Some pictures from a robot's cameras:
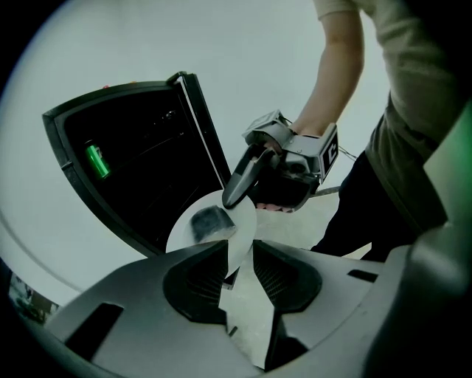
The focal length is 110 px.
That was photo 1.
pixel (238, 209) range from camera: 5.8in.
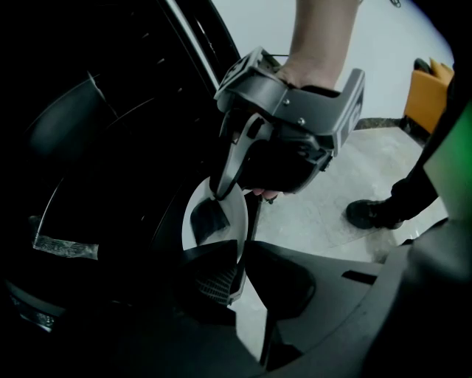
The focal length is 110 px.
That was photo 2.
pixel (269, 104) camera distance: 3.7in.
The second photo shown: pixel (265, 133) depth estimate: 4.7in.
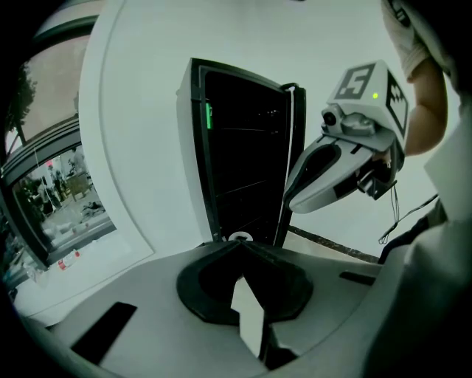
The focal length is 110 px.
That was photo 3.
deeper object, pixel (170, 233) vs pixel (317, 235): Pixel (317, 235).
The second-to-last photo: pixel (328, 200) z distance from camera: 14.4in.
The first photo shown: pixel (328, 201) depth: 35.5in.
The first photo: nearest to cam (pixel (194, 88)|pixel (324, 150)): Pixel (324, 150).
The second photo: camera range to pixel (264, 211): 16.9in.
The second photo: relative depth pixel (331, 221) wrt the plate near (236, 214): 8.2in.
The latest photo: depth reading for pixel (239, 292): 21.7in.
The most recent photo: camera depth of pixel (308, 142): 25.1in.
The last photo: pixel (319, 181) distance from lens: 3.9in.
